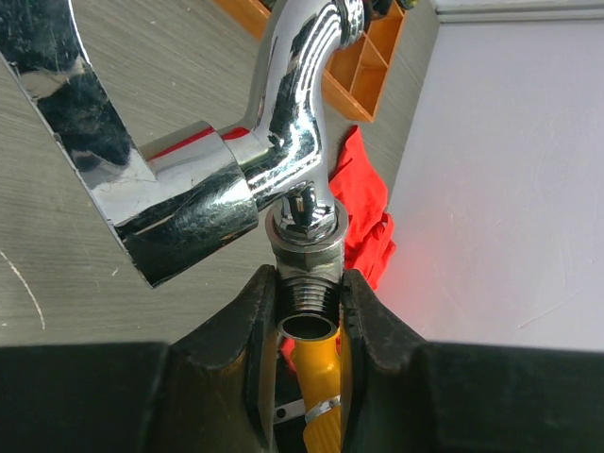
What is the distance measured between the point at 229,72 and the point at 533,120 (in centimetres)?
61.0

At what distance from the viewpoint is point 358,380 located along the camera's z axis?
7.5cm

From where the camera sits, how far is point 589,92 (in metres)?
0.72

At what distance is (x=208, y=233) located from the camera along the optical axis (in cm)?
10.1

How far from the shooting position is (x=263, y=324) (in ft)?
0.33

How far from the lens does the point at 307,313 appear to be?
0.406 feet

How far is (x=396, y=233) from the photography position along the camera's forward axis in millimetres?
871

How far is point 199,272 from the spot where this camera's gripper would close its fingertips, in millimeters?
348

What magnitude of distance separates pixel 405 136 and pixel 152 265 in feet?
2.72

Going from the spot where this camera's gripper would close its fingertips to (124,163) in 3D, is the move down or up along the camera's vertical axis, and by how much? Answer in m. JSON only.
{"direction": "up", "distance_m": 0.033}

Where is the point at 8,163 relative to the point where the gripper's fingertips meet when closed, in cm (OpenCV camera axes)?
(-21.3, -6.4, 14.9)

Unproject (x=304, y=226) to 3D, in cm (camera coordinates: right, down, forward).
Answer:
(0.1, 0.0, 11.6)

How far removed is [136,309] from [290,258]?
34.7 cm

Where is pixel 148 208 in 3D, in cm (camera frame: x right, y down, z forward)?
(-3.6, -0.4, 9.6)

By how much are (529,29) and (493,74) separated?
0.338 ft

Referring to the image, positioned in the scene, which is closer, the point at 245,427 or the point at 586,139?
the point at 245,427

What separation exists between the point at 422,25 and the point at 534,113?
0.28m

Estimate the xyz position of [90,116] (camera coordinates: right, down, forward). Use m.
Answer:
(-0.046, -0.024, 0.090)

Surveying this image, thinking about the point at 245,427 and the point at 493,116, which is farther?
the point at 493,116

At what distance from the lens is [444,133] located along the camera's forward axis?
2.779ft

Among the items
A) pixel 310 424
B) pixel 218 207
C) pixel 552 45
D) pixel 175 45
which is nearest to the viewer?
pixel 218 207

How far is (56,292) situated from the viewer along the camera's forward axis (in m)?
0.35

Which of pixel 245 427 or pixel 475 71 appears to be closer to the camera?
pixel 245 427

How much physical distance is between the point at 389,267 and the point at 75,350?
86.3 centimetres

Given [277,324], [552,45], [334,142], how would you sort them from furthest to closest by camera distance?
[552,45], [334,142], [277,324]

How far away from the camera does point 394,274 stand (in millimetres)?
861

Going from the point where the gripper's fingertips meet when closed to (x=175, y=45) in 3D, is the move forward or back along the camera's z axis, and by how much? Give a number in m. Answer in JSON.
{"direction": "forward", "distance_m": 0.232}
